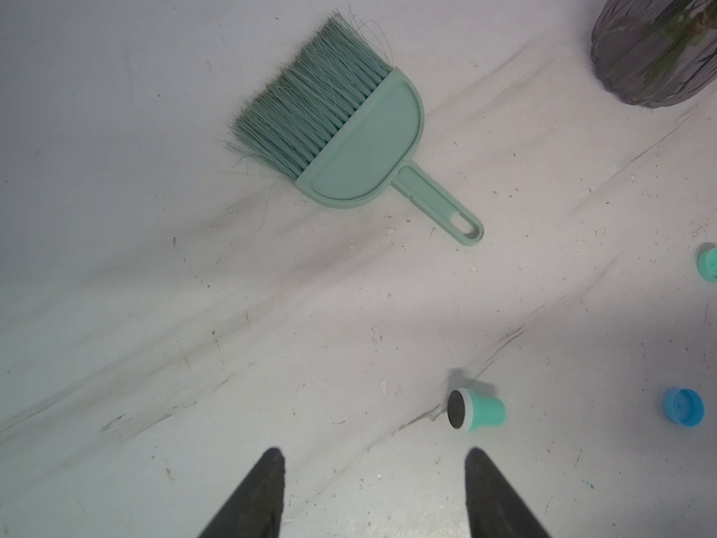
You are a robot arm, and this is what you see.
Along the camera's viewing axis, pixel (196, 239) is 255 millimetres out.
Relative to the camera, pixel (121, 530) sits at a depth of 225 millimetres.
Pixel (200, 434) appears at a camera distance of 235 millimetres.
